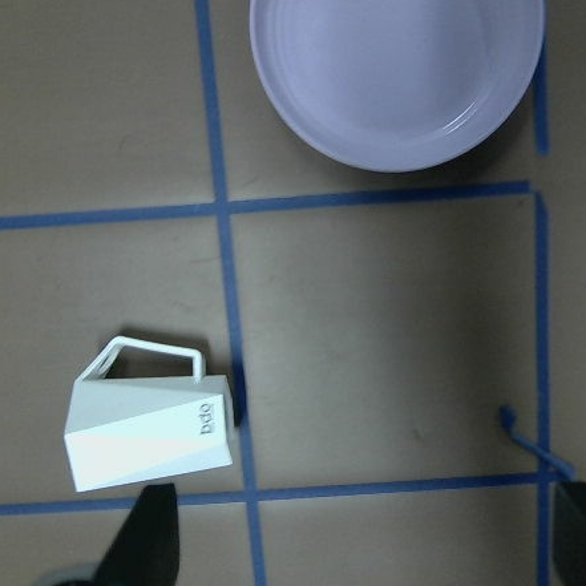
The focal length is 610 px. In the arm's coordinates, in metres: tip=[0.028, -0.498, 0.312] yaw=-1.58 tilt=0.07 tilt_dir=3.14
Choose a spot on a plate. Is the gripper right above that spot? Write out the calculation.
Plate: at (395, 55)
Where the gripper would land: (337, 271)
Gap right in the image ≈ 0.043 m
Gap up in the image ≈ 0.158 m
Image right, in the arm's axes = (cos(yaw), sin(yaw)) = (cos(-1.58), sin(-1.58)) = (-0.009, -1.000)
Image up, in the arm's axes = (-sin(yaw), cos(yaw)) = (1.000, -0.009)
Move = gap right · image right + gap up · image up = 0.043 · (-0.009, -1.000) + 0.158 · (1.000, -0.009) = (0.158, -0.044) m
Target = tip + move = (0.028, -0.498) + (0.158, -0.044) = (0.186, -0.542) m
Length of the move = √(0.158² + (-0.044)²) = 0.164 m
Lined up (within 0.02 m)? 0.164 ≥ 0.02, so no
